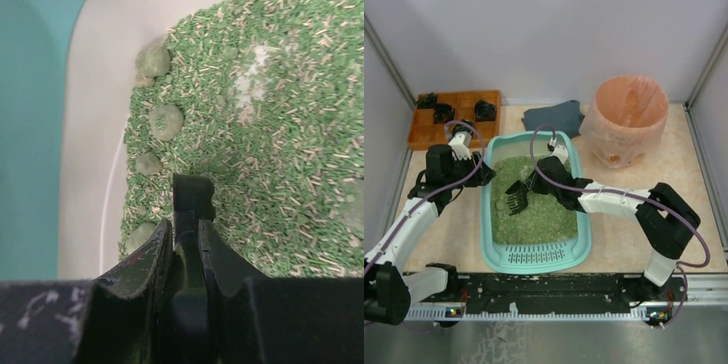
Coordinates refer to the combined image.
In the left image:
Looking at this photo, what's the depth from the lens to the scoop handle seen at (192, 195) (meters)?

~0.183 m

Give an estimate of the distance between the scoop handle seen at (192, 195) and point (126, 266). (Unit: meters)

~0.099 m

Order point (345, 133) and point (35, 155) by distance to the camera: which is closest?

Point (345, 133)

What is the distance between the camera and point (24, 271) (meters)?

~0.214 m

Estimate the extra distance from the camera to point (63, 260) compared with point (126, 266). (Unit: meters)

~0.161 m

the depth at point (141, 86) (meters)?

~0.276 m

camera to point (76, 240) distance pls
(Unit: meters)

~0.258 m

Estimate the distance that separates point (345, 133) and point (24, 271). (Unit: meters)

~0.234 m

